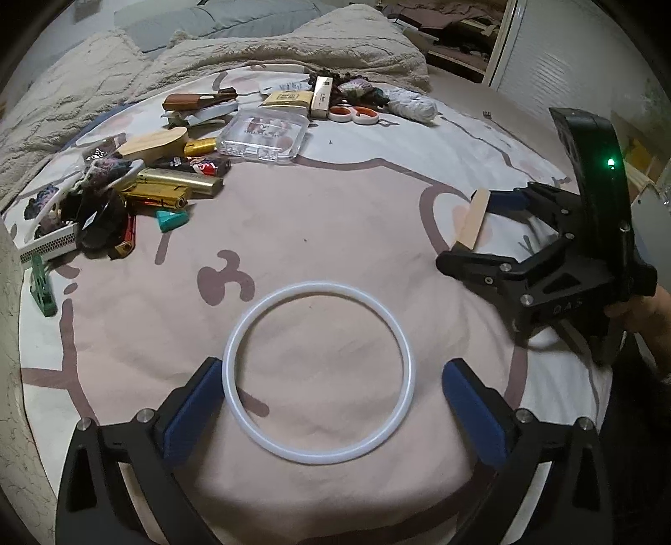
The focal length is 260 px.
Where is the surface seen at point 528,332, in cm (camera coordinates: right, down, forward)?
(11.5, 2.6, 12.0)

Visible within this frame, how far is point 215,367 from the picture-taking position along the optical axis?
94 millimetres

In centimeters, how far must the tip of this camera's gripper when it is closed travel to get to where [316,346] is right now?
2.4

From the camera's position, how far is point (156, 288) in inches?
4.62

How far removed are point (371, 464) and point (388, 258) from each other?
104 millimetres

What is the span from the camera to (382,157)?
8.19 inches

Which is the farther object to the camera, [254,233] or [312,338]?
[254,233]

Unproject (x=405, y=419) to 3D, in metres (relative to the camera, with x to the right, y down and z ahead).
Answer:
(0.030, 0.054, 0.094)

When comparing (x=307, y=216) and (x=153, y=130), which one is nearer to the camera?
(x=307, y=216)

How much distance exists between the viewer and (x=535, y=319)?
0.101 metres

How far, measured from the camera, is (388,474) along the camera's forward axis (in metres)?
0.081

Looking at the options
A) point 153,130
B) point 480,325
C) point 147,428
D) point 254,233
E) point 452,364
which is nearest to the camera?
point 147,428

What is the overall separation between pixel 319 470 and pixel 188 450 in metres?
0.048

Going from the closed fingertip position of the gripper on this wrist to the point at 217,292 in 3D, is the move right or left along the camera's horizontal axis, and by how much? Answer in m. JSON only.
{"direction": "left", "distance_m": 0.058}

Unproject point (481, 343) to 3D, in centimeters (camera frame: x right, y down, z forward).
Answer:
(7.5, 2.8, 11.5)

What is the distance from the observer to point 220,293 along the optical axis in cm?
12.0

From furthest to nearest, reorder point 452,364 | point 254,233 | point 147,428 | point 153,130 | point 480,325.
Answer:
point 153,130 > point 254,233 > point 480,325 > point 452,364 > point 147,428

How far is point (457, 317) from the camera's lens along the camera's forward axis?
12.3 centimetres

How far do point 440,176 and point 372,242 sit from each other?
119 millimetres

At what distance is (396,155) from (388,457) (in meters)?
0.234

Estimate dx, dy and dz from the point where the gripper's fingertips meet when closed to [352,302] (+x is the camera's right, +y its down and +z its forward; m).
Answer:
(0.009, -0.028, -0.007)

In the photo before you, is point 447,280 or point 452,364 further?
point 447,280

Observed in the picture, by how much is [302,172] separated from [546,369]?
0.702ft

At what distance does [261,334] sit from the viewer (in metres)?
0.111

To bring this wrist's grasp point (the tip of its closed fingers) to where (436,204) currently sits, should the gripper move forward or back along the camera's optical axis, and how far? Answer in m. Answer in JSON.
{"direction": "forward", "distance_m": 0.047}

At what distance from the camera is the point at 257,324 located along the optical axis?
0.113 meters

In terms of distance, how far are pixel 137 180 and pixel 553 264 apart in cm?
30.2
